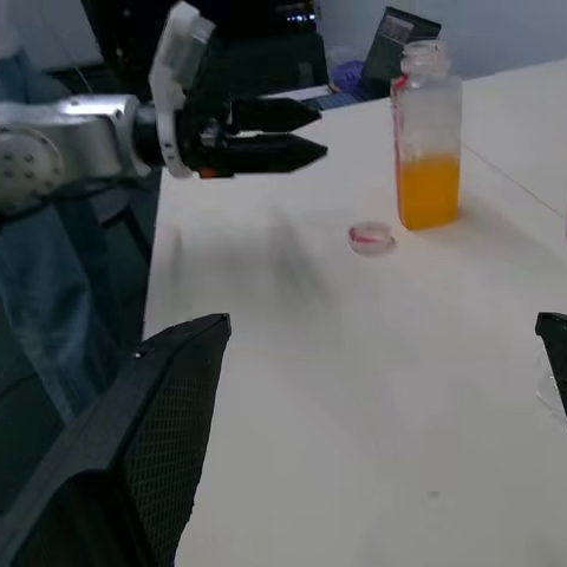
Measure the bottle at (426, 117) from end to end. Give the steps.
Real size: about 15.4 cm
Endpoints: (426, 40), (426, 227)
Size in the image = 227 - 40 = 187 px
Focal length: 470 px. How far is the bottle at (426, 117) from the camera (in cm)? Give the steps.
Depth = focal length * real size / size in the image = 470 * 15.4 / 187 = 38.7 cm
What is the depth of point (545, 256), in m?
0.377
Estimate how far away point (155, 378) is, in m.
0.069
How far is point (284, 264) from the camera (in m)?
0.412
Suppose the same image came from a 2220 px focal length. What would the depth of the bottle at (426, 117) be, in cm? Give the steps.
Depth = focal length * real size / size in the image = 2220 * 15.4 / 187 = 182.8 cm
